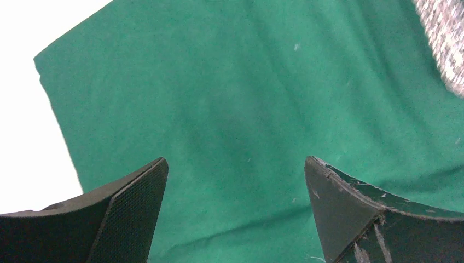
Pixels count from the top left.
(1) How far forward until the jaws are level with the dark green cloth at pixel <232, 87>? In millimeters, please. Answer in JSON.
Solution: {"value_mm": 117}
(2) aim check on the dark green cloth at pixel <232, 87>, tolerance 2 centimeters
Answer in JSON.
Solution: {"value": false}
